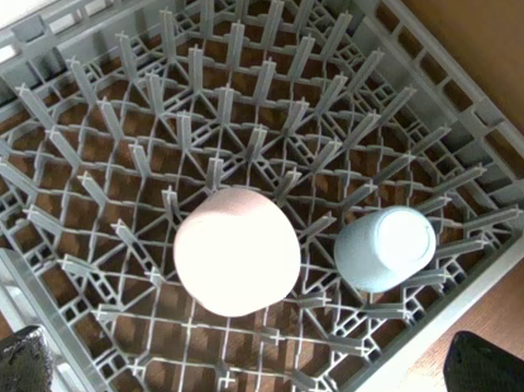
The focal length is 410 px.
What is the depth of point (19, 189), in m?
0.44
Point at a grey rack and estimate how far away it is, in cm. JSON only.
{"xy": [185, 85], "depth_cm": 49.2}
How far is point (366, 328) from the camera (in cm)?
44.1
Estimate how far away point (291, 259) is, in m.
0.36
